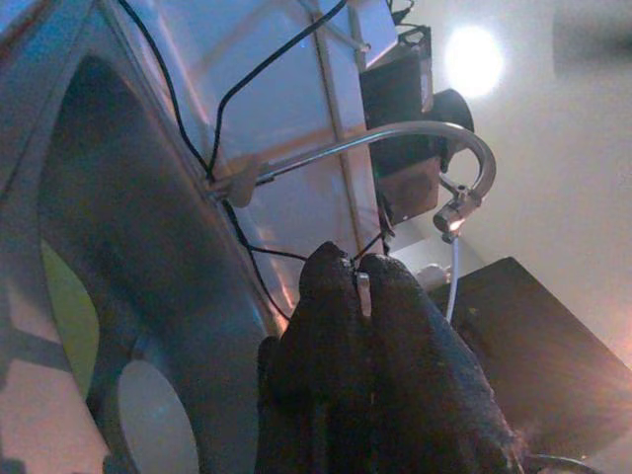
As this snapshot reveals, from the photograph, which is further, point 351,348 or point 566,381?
point 566,381

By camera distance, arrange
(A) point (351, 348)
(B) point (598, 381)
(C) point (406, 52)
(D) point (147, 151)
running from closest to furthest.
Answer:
(A) point (351, 348) → (D) point (147, 151) → (B) point (598, 381) → (C) point (406, 52)

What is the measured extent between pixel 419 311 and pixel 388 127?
470mm

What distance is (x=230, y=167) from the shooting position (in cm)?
54.8

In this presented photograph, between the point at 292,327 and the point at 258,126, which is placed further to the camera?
the point at 258,126

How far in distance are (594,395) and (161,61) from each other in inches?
26.65

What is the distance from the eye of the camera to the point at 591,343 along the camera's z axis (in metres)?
0.559

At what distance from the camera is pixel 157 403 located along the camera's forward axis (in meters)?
0.480

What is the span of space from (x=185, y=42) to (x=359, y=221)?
1.229 ft

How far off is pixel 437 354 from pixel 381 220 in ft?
2.095

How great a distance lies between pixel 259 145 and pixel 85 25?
28.1 centimetres

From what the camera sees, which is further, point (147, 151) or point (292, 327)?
point (147, 151)

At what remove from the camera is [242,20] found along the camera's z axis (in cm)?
44.4

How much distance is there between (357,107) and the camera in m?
0.532

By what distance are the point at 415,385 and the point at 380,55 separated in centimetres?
48.1

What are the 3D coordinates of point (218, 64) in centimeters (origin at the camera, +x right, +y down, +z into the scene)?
(-12.0, -20.5, 46.9)

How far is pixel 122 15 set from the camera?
15.44 inches

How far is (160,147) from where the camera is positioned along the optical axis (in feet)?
1.395

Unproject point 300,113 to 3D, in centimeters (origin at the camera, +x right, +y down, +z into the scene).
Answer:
(-2.6, -16.9, 53.8)

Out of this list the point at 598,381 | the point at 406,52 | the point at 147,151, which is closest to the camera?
the point at 147,151

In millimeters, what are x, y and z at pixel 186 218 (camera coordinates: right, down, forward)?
(-166, -24, 494)

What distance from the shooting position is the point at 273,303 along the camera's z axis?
75.2 cm

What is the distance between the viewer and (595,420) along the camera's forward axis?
507mm
